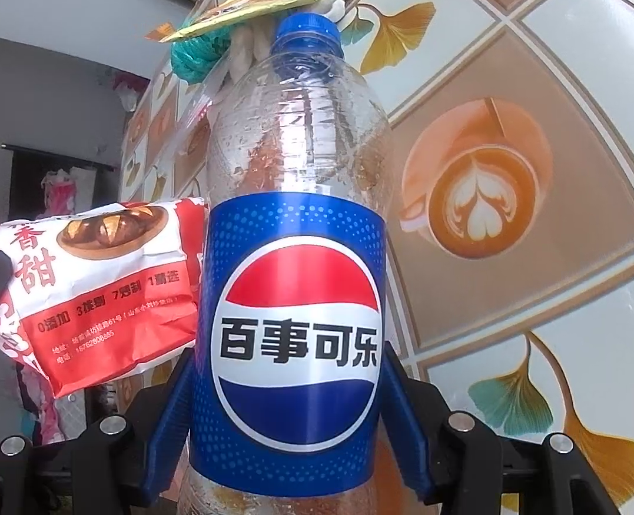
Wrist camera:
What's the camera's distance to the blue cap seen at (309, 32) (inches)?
5.0
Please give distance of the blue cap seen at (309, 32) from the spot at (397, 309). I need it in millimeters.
118
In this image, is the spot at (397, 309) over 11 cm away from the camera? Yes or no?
Yes
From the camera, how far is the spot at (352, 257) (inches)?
3.8
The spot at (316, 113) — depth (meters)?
0.108
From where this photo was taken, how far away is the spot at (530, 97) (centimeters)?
10.9
